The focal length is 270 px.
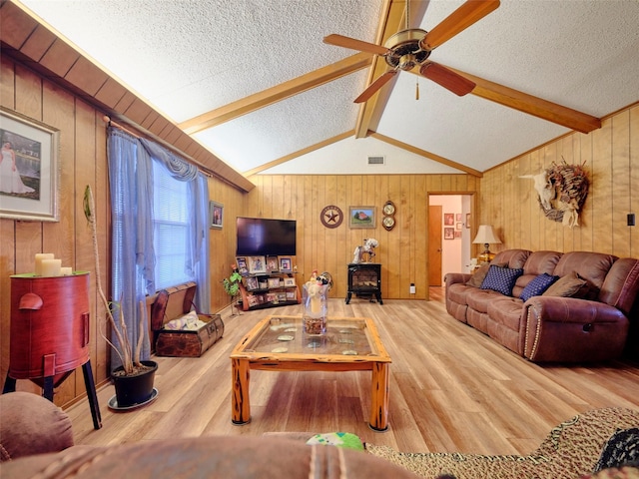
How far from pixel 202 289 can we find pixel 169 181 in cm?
137

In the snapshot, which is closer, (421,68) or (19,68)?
(19,68)

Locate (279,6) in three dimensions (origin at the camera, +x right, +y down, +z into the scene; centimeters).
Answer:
(-29, -167, 196)

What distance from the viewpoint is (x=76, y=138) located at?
72.9 inches

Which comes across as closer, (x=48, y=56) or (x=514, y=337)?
(x=48, y=56)

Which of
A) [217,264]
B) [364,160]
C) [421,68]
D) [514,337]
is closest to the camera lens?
[421,68]

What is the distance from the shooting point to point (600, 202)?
305 cm

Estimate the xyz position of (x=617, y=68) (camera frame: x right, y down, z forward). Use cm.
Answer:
(262, -151, 240)

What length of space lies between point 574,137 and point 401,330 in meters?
3.20

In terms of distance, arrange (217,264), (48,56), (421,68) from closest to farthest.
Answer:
(48,56) → (421,68) → (217,264)

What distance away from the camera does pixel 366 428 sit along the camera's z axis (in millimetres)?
1658

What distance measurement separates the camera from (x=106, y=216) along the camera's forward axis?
212cm

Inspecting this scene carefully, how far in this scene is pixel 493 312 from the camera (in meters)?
2.99

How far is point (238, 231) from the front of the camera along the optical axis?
4.42m

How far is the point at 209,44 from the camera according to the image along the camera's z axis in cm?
208

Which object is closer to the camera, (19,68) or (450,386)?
(19,68)

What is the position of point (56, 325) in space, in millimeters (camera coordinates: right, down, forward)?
(-1333, 437, 1383)

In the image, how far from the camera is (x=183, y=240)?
3387mm

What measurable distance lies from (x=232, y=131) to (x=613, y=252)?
15.1ft

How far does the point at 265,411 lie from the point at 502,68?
148 inches

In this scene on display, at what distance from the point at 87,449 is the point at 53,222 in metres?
2.00

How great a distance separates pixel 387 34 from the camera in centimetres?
249

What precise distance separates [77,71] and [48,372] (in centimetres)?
171
